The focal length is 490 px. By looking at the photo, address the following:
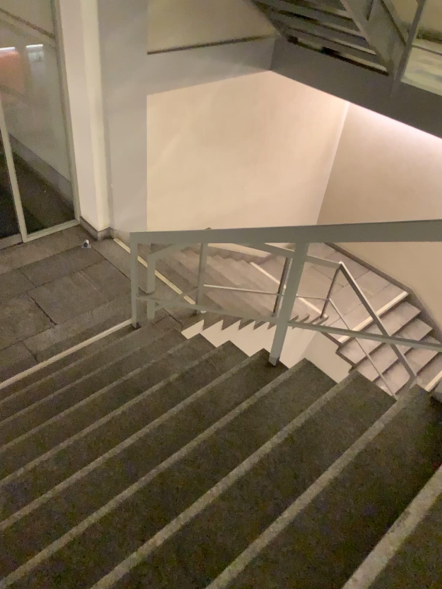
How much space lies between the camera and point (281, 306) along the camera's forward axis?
8.17ft

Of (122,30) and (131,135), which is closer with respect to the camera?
(122,30)

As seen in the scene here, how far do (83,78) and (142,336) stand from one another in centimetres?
235

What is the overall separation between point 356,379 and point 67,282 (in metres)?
3.17

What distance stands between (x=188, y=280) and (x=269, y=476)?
8.42ft

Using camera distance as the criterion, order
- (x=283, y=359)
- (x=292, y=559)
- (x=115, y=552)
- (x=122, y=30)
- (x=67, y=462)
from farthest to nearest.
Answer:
(x=122, y=30), (x=283, y=359), (x=67, y=462), (x=115, y=552), (x=292, y=559)

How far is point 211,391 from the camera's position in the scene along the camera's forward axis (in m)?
2.73

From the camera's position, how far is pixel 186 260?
175 inches

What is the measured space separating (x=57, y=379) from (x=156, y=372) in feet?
2.59

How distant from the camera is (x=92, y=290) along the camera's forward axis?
464 centimetres

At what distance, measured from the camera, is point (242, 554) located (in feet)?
5.17

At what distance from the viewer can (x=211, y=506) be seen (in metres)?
1.84

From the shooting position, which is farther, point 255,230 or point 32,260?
point 32,260

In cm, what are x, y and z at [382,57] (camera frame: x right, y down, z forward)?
(144, -206, 433)

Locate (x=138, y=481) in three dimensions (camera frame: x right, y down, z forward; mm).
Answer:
(-359, 844, 2127)

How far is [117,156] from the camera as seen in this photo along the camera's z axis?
4852 millimetres

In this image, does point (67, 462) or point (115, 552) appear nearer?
point (115, 552)

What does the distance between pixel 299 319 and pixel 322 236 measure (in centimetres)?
54

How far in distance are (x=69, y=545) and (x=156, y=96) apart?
4072 mm

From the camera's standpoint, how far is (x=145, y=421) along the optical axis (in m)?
2.61

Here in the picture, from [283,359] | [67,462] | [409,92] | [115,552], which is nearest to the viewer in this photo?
[115,552]

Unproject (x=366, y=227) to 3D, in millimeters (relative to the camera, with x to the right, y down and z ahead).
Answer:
(628, -260, 2090)

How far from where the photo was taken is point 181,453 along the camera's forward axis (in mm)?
2258
